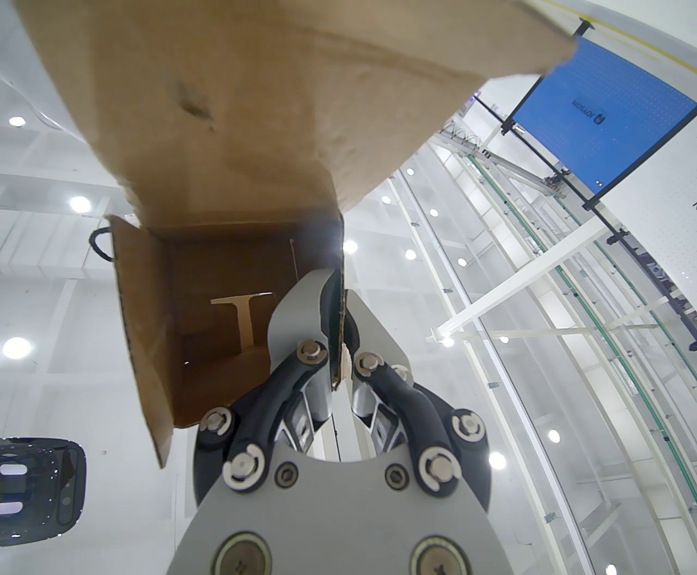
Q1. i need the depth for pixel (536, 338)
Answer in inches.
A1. Approx. 187.4 inches

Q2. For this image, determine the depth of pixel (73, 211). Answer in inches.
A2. Approx. 224.8 inches

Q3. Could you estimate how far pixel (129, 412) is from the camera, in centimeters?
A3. Approx. 443.0 centimeters

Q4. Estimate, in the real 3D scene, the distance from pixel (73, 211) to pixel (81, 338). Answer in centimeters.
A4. Approx. 318.1 centimeters

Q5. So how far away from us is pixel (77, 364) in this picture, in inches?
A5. Approx. 181.4 inches

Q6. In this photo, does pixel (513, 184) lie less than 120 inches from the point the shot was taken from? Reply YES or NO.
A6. NO

